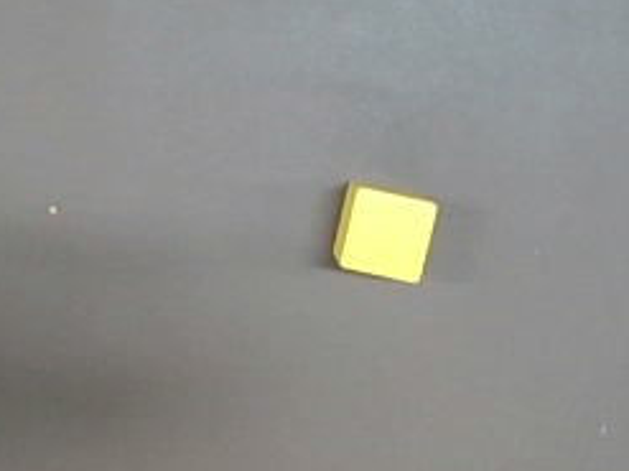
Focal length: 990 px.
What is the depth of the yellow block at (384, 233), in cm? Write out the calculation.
Real size ≈ 5.5 cm
Endpoints: (339, 223), (428, 243)
Apparent size = √((428 - 339)² + (243 - 223)²) = 91 px
Distance = focal length · real size / apparent size = 990 · 5.5 / 91 = 59.8 cm
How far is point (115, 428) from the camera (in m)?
0.662
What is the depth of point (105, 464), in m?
0.667
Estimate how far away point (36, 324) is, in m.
0.650
